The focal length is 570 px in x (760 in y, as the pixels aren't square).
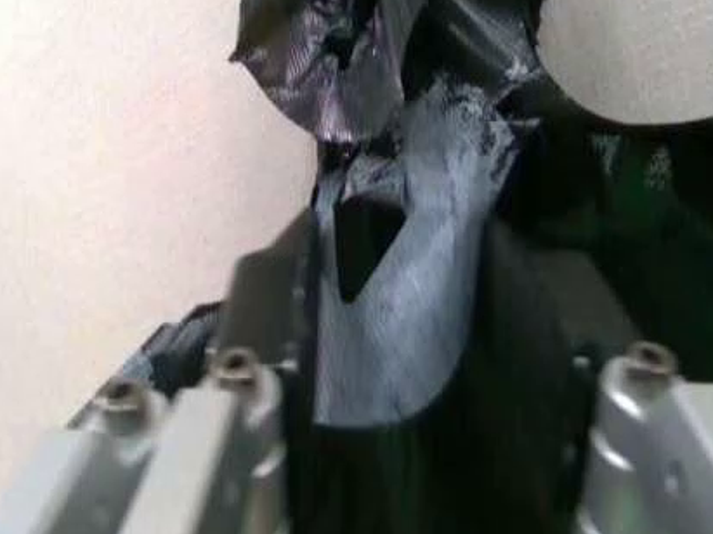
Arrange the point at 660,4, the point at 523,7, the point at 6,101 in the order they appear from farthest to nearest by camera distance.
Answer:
the point at 6,101, the point at 660,4, the point at 523,7

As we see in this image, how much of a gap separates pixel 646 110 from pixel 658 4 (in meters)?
0.02

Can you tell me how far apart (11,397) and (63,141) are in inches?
6.03

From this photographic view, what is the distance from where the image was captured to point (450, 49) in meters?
0.11

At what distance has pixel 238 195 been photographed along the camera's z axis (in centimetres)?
22.4

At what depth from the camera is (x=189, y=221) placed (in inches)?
9.45

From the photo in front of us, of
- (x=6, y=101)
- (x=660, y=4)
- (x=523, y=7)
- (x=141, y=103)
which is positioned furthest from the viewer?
(x=6, y=101)

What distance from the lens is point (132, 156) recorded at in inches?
9.67

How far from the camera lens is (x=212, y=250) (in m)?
0.24

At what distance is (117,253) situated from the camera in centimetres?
26.6

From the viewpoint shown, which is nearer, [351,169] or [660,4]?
[351,169]

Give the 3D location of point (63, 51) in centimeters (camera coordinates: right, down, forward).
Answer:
(-13.3, -7.3, 24.8)

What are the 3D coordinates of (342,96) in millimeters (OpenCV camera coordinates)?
(-3, -25, 110)

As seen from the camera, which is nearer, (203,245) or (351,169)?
(351,169)

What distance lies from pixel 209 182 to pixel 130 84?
48 mm

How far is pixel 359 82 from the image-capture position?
109 mm

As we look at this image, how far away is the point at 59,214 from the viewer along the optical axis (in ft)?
0.92

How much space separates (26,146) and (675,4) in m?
0.28

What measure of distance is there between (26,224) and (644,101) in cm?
28.9

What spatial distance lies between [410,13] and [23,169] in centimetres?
25.5

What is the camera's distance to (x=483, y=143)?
10.7 centimetres

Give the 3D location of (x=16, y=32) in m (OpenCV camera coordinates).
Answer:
(-0.162, -0.084, 0.260)

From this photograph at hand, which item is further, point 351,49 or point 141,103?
point 141,103
